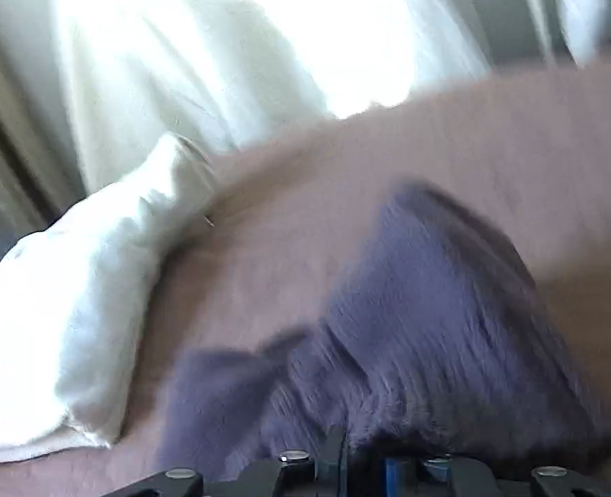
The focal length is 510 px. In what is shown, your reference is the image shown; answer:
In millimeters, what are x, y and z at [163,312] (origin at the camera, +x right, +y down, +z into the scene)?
(-128, 54, 449)

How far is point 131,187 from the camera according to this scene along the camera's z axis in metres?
0.490

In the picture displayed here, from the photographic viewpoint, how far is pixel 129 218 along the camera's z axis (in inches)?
17.97

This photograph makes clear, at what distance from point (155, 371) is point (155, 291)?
11.6cm

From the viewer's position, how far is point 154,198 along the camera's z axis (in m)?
0.479

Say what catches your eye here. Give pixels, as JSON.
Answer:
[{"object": "white pillow", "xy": [44, 345]}]

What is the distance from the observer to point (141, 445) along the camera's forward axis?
324mm

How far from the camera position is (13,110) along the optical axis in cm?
117.9

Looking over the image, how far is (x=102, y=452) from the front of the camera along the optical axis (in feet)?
1.088

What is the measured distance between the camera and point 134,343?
394 mm

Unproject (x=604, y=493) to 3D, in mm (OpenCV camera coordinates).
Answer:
(50, 41, 70)

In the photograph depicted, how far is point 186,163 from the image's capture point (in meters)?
0.514

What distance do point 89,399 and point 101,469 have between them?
1.97 inches
